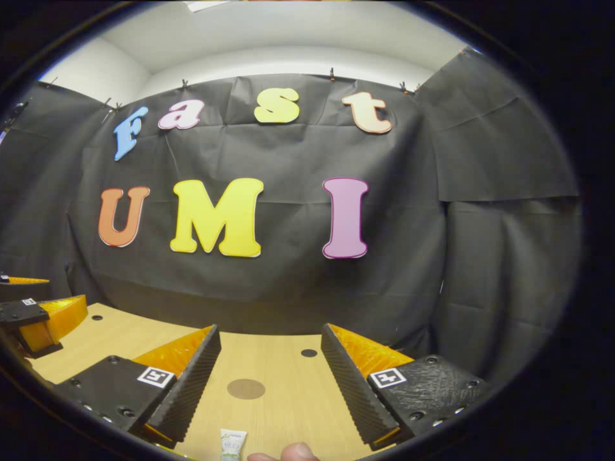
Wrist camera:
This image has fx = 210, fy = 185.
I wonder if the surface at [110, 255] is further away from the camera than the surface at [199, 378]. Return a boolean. True
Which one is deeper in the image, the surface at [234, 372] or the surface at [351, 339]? The surface at [234, 372]
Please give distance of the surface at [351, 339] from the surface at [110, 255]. 99.1 cm
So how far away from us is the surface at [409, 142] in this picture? 92.6 cm
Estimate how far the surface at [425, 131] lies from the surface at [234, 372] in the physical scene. 154.8 cm
